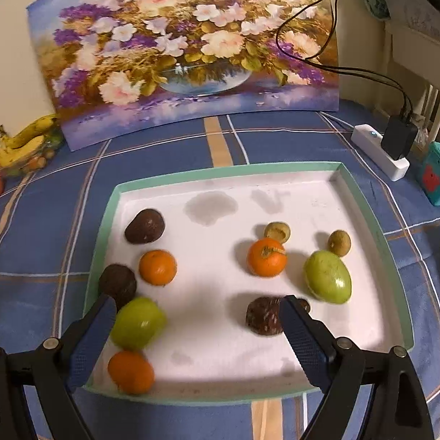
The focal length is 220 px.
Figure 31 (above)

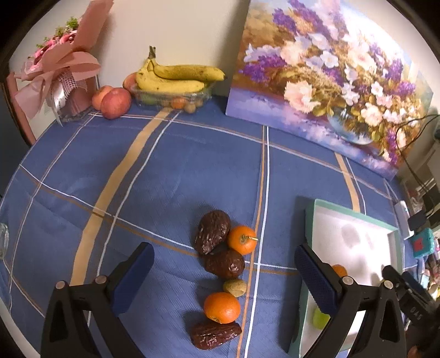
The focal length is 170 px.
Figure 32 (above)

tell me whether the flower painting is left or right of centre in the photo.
right
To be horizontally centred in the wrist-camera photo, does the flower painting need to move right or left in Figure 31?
right
